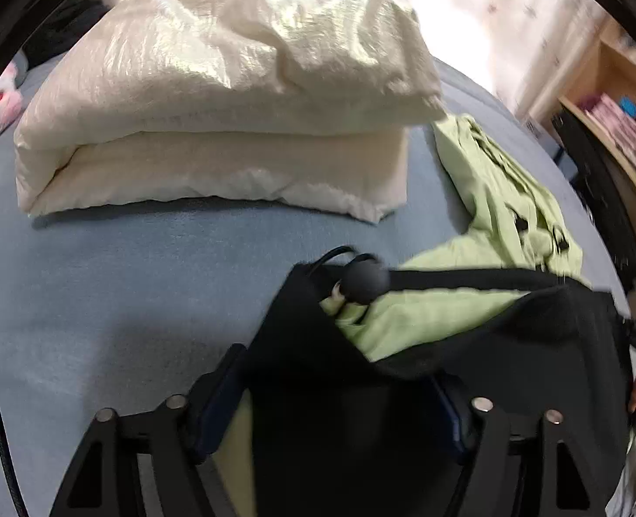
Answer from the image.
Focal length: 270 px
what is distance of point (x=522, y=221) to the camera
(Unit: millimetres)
195mm.
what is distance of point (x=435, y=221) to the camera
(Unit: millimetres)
188mm.
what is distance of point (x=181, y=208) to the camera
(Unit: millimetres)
144mm.
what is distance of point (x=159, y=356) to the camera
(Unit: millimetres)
98mm.
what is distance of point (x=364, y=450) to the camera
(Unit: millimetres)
93mm.
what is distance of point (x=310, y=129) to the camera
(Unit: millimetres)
110mm.
